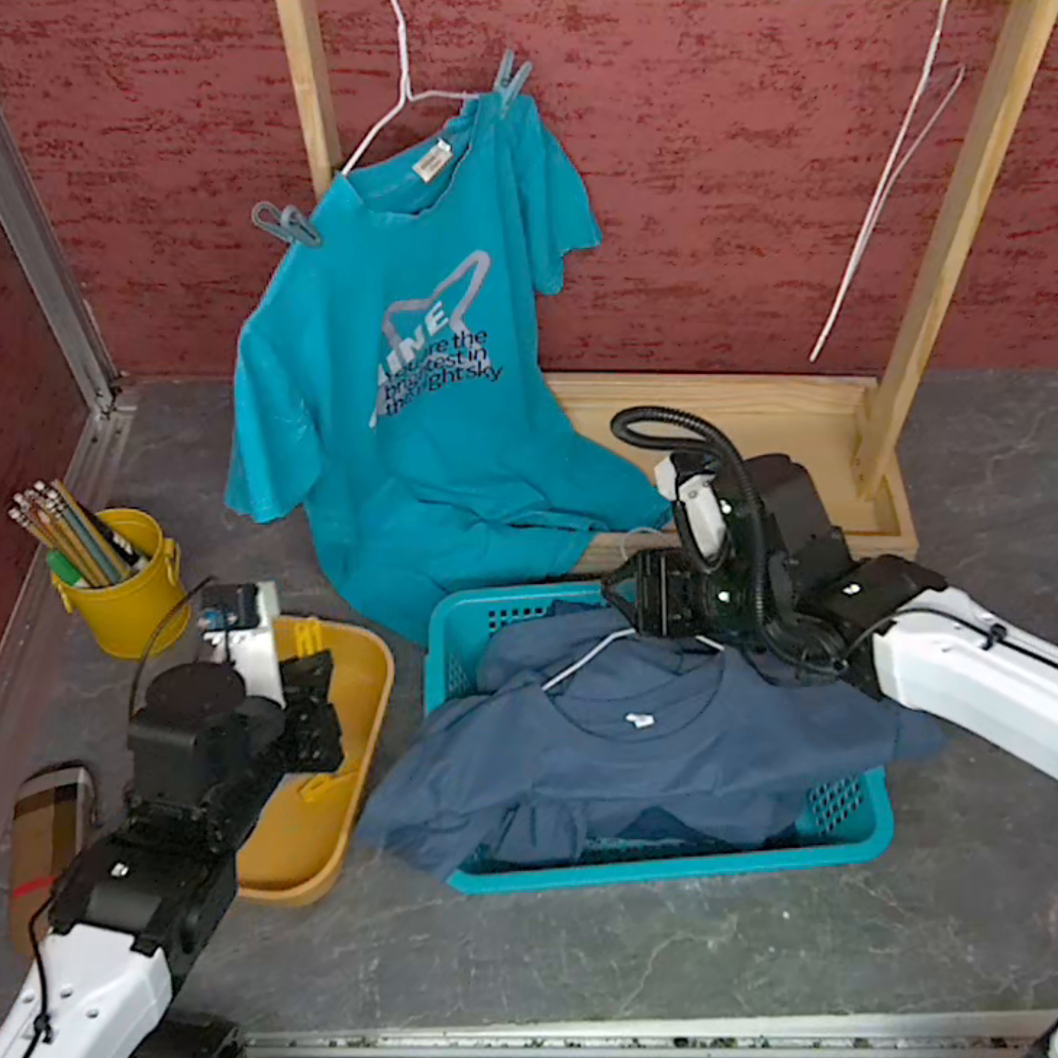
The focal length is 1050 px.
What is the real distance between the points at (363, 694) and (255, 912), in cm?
19.1
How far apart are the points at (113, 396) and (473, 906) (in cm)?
75.2
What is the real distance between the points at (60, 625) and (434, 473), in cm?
40.1
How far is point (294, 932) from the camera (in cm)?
84.2
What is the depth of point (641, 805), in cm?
81.9
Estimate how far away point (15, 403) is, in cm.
108.5
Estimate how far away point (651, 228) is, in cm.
109.6
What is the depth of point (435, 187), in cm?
84.8
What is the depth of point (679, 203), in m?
1.065
